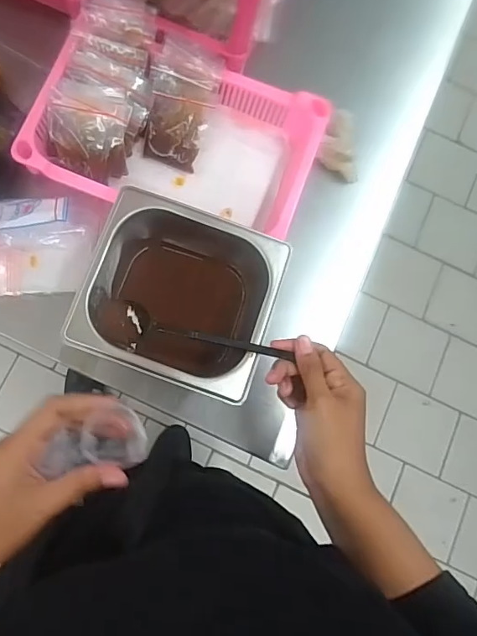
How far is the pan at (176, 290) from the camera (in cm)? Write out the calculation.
Opposite edges: (87, 272), (265, 332)
Real size ~ 19.0 cm
Apparent size = sqrt((265 - 87)**2 + (332 - 272)**2) = 188 px
Focal length ~ 470 px
Distance = focal length * real size / apparent size = 470 * 19.0 / 188 = 47.5 cm
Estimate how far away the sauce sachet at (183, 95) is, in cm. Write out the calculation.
Opposite edges: (197, 45), (155, 160)
Real size ~ 13.8 cm
Apparent size = sqrt((197 - 155)**2 + (160 - 45)**2) = 122 px
Distance = focal length * real size / apparent size = 470 * 13.8 / 122 = 53.2 cm
